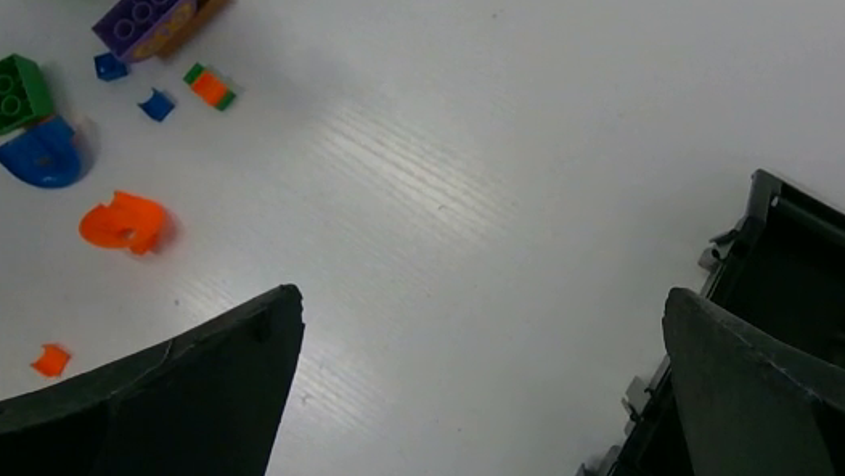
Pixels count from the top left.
Which side of the green brick seen at (13, 89), left or right, should a spoon go if it must sit between the green brick seen at (13, 89) and the purple brick seen at (142, 23) in the picture?
(A) right (B) left
(A)
Which side of the purple brick seen at (142, 23) would I tap, right or left as seen in the image, to move it closer to the green brick seen at (13, 89)?
(A) left (B) right
(B)
